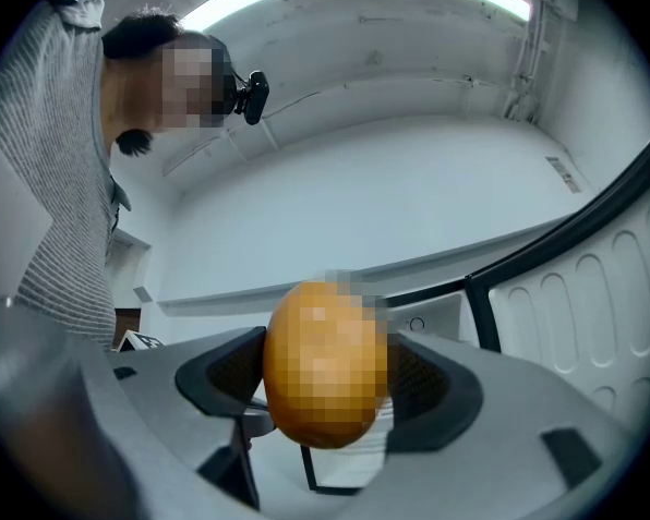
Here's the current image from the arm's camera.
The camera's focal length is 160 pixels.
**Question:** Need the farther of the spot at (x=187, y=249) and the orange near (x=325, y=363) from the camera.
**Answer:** The spot at (x=187, y=249)

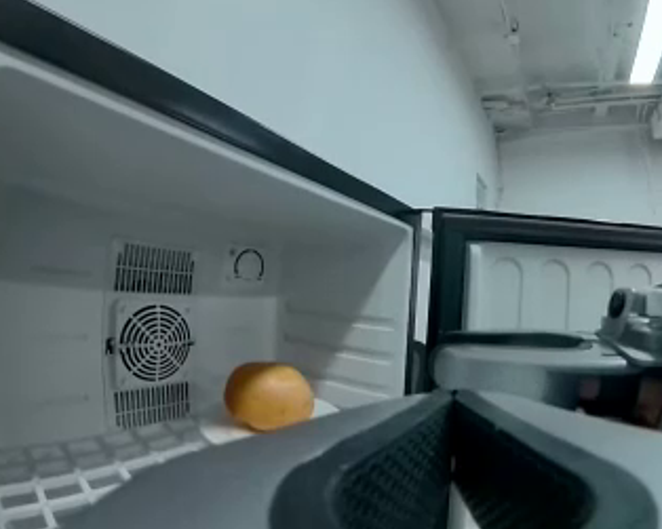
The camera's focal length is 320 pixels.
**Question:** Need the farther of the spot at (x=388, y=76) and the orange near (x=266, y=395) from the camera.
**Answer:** The spot at (x=388, y=76)

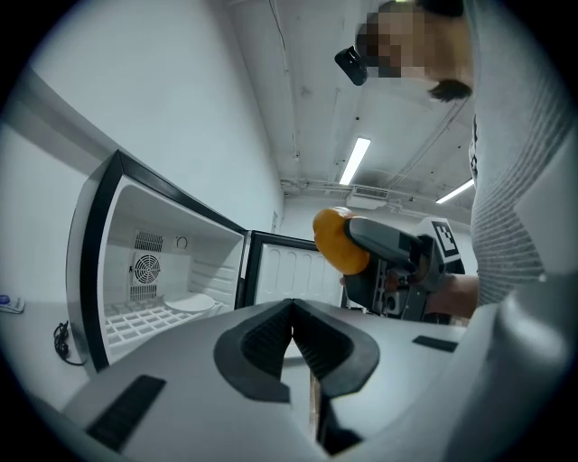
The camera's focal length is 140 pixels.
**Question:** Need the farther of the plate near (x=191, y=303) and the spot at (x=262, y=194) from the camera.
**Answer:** The spot at (x=262, y=194)

